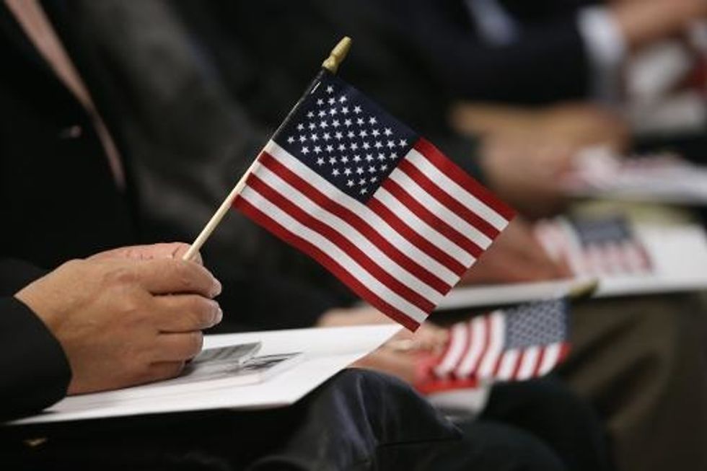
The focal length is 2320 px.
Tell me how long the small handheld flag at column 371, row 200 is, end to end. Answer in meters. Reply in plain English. My estimate is 0.15 meters.
